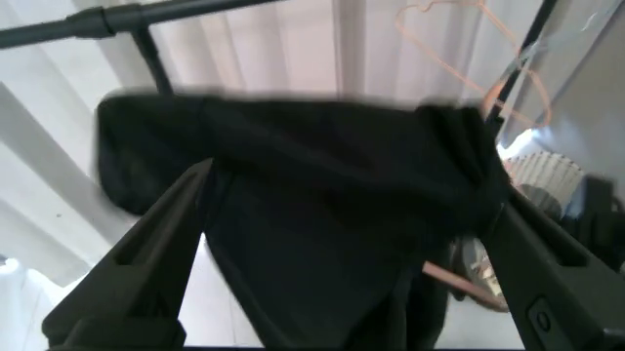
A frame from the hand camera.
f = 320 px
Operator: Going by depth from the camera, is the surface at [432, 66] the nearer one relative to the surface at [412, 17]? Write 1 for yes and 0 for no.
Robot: 0
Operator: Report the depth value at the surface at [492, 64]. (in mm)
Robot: 1248 millimeters
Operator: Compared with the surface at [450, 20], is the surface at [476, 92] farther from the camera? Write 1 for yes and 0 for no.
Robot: 1
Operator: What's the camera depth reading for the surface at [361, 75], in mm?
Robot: 1119 millimeters
